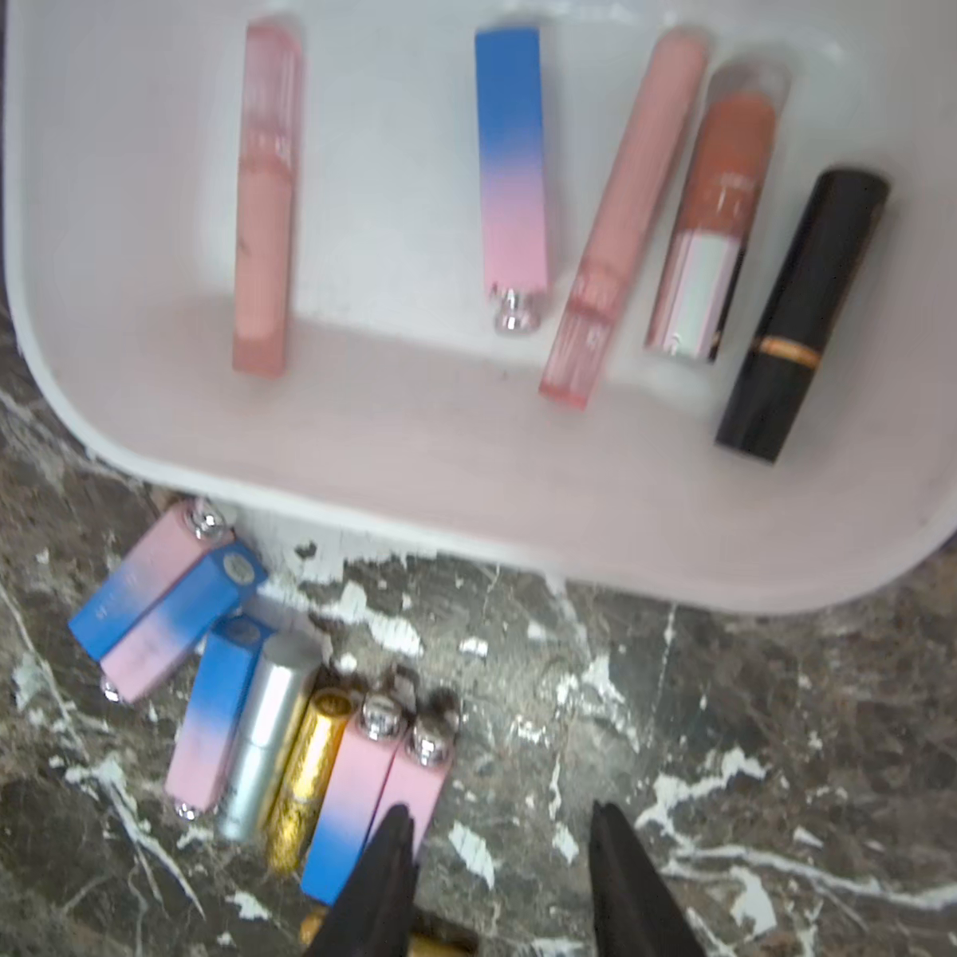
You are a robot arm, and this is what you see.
### If the robot must leave behind whichever item appears nearer the top of the photo, which of the gold tube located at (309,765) or the lipstick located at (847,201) does it take?
the gold tube

### If the lipstick slid sideways at a constant speed, which way, right or left, would get it out of the photo sooner?
right

### If x increases rightward in the image, is the image x of the lipstick minus the image x of the gold tube negative or positive?
positive

### Treated as a south-up map, would the gold tube lie to the north of the lipstick?
yes

